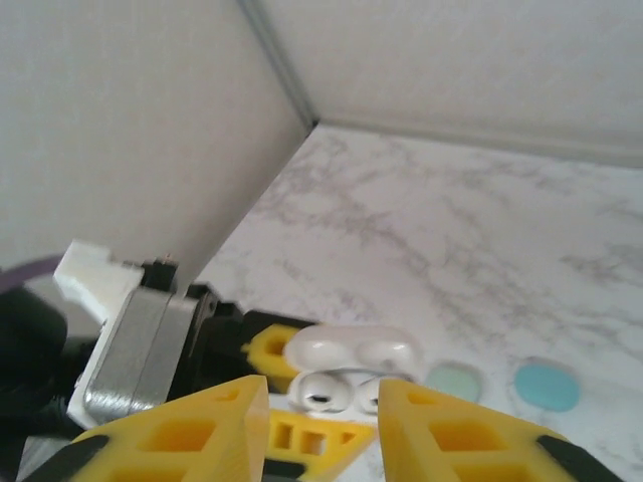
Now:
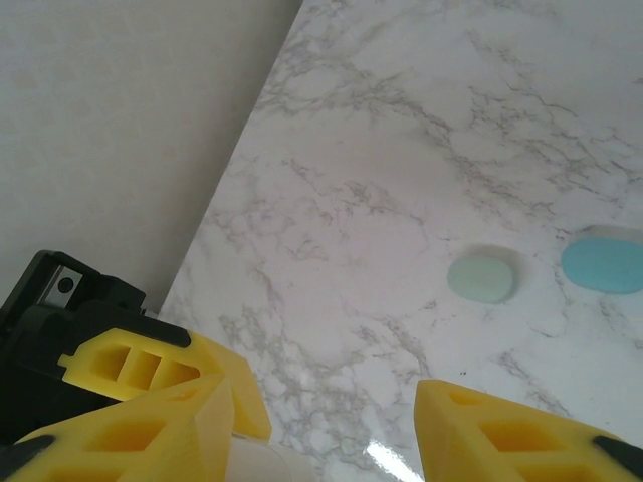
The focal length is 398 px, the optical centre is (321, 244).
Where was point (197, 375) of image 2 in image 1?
moved
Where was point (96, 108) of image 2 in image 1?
[118, 180]
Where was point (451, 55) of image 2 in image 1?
[431, 209]
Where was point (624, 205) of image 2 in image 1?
[555, 344]
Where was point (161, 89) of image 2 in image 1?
[176, 176]
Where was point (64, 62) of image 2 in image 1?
[107, 138]
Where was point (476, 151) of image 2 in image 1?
[448, 285]
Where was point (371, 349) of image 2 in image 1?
hidden
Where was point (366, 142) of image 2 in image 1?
[356, 260]
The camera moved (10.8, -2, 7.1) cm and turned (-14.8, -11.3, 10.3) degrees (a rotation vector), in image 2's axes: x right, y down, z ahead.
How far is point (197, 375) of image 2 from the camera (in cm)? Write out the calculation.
Match in image 1: it moved, so can't triangulate
Estimated depth: about 12.5 cm
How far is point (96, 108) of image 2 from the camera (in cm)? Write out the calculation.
Match in image 1: (118, 180)
Lens distortion: small
Without the rotation = (118, 180) rotated by (14.8, 11.3, -10.3) degrees = (183, 109)
Parallax in x = 183 - 96 = 87 px
Pixels from centre = 183 - 321 = -138 px
Depth = (focal length * move right - pixels from centre * move ahead) / parallax = (398 * 10.8 - (-138) * 7.1) / 87 = (4298.4 - (-979.8)) / 87 = 5278.2 / 87 = 60.7 cm
